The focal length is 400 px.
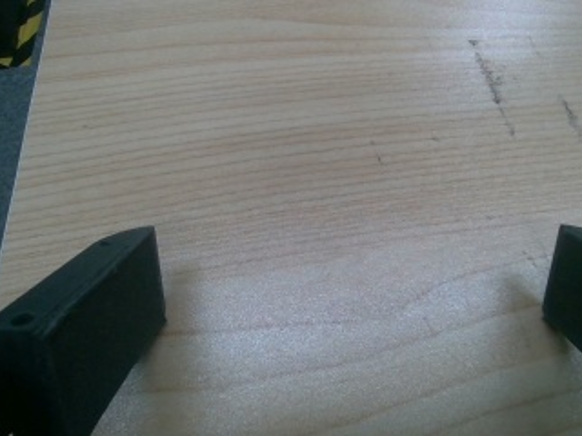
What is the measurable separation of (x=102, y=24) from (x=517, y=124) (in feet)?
0.491

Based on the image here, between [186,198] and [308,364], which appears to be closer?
[308,364]

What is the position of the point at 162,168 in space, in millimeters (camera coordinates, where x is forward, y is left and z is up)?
(119, 38, 15)

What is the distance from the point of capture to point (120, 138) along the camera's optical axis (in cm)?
12.4

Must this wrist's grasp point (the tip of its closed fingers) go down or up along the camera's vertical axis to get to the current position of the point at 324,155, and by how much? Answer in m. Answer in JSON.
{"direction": "up", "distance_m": 0.026}

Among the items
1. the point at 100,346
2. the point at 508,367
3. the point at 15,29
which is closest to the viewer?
the point at 100,346

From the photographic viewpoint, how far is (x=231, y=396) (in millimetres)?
89

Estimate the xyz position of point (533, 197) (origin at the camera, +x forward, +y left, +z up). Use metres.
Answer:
(0.107, -0.069, 0.006)

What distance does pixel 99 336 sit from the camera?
0.066 m

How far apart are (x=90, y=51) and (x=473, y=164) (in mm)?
135

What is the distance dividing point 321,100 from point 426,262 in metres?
0.062

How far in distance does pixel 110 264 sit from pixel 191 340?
0.034 m

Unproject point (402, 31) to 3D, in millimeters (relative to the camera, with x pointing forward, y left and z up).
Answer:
(139, -40, 67)

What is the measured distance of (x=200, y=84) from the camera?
5.23 inches

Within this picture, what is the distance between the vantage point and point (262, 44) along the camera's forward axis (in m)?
0.140

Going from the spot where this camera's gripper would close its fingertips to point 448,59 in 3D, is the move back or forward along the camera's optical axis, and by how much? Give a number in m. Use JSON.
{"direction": "forward", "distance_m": 0.020}

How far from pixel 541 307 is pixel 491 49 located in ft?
0.298

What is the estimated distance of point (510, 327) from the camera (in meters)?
0.092

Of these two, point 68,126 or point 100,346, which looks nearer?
point 100,346

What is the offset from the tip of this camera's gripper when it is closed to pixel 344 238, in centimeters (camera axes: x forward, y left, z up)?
(-0.8, 0.1, 0.2)

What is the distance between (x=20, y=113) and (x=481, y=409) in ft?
3.686

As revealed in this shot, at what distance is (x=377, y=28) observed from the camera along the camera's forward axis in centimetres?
14.1

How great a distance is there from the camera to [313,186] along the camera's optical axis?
0.113 meters

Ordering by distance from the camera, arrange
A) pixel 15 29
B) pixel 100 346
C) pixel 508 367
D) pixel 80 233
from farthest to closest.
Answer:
pixel 15 29
pixel 80 233
pixel 508 367
pixel 100 346

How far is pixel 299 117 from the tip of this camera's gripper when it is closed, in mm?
43

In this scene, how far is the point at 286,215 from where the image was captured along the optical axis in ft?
0.358

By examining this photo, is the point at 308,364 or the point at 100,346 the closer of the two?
the point at 100,346
